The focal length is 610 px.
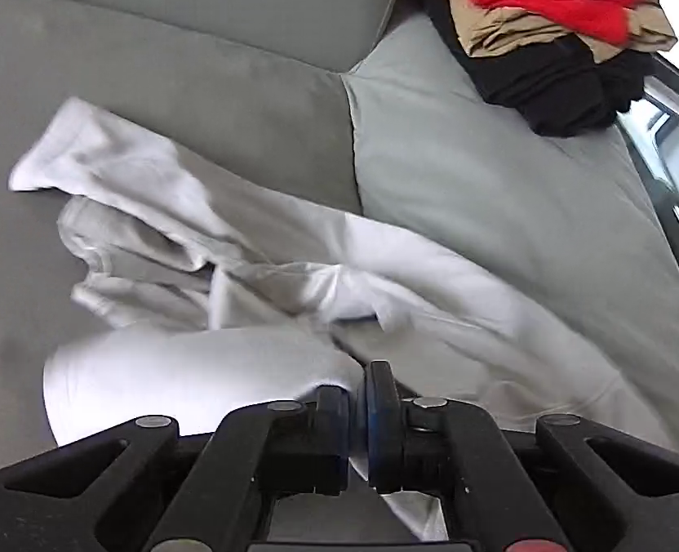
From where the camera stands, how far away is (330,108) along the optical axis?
548mm

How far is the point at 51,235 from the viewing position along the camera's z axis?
1.092 ft

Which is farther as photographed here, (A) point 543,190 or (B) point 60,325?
(A) point 543,190

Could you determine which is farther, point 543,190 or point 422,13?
point 422,13

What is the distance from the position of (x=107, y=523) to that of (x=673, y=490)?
77 millimetres

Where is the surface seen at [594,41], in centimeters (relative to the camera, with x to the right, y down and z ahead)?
(25.3, -23.0, 53.5)

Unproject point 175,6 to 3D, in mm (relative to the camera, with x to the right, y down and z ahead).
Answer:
(-155, -247, 512)

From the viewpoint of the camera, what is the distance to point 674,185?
782mm

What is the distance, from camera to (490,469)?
81mm

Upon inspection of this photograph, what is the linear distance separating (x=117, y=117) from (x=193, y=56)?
0.12 meters

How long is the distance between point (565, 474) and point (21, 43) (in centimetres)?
47.4

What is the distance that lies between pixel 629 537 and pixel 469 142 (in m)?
0.49

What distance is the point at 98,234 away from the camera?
1.148 feet

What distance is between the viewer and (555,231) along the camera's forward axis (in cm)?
48.2

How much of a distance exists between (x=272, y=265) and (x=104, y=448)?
27.5cm

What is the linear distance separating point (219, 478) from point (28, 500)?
26 millimetres

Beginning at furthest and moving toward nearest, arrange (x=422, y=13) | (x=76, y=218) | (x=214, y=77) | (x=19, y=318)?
(x=422, y=13) > (x=214, y=77) > (x=76, y=218) > (x=19, y=318)

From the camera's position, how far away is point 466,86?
1.872 feet

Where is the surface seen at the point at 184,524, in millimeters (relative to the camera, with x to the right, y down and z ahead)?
(-19, 30, 68)

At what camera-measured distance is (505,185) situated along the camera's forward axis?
1.637 feet

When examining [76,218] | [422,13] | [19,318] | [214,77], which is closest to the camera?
[19,318]

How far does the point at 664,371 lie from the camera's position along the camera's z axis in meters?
0.43

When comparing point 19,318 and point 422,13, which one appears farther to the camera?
point 422,13
